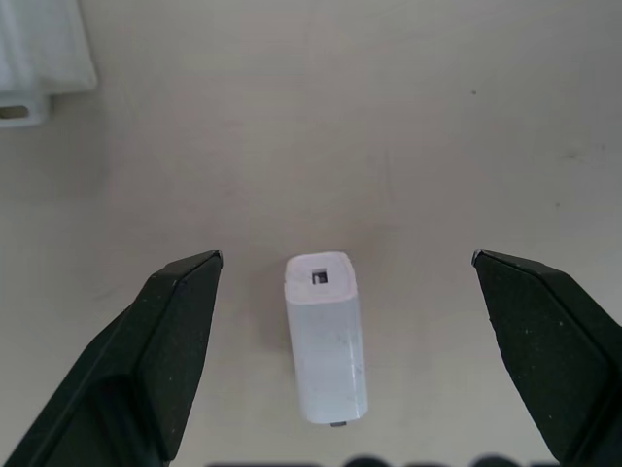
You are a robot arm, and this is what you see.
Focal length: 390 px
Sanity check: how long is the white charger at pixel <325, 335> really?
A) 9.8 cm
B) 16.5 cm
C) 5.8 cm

C

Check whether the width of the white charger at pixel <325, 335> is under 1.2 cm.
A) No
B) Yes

A

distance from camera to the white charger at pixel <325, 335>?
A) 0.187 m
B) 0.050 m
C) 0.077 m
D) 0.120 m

D

